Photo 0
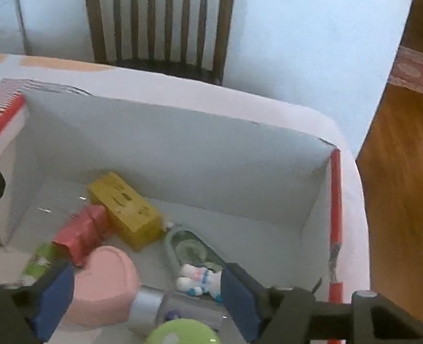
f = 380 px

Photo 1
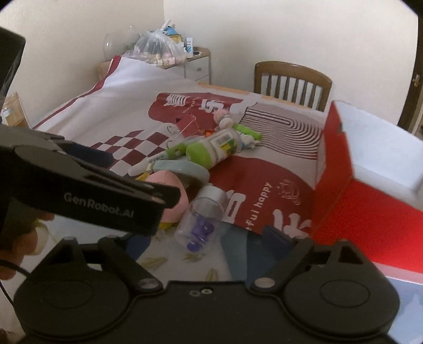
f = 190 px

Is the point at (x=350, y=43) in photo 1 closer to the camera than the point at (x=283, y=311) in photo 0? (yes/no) no
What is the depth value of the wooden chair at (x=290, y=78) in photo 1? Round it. 98cm
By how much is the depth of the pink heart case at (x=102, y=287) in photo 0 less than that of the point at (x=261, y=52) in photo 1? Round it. 68cm
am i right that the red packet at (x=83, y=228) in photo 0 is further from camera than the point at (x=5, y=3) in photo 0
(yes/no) no
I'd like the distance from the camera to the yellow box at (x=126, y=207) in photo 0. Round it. 33cm
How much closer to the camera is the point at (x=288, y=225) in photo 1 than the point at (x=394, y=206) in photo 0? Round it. 126cm
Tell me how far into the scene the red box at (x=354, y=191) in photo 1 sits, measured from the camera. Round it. 14cm
